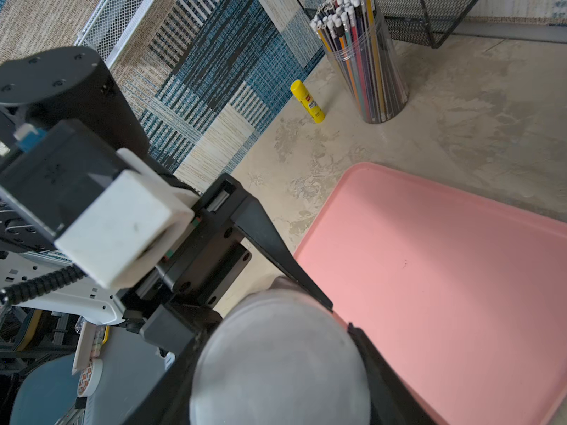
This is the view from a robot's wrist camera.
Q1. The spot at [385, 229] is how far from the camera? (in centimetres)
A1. 34.7 cm.

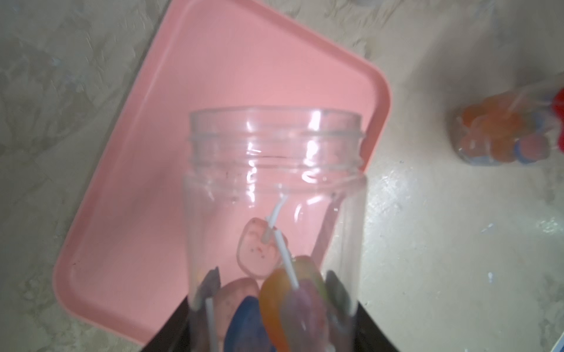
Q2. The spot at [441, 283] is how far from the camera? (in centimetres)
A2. 20.3 cm.

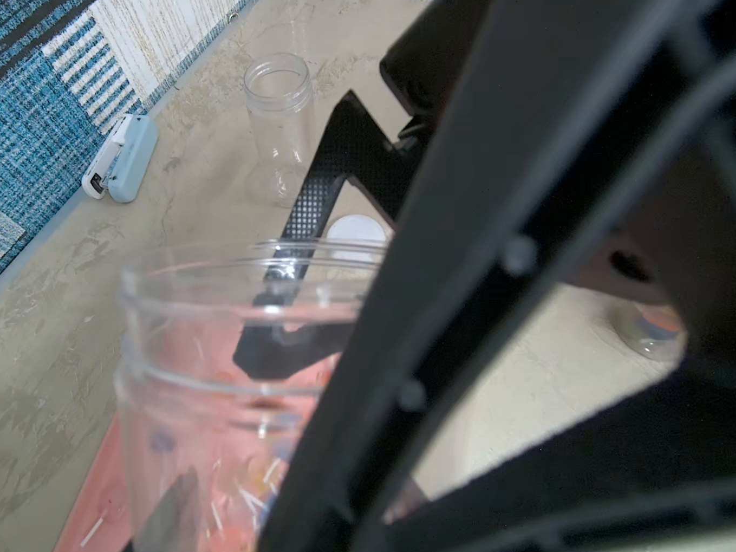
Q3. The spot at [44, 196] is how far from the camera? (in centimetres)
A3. 35.7 cm.

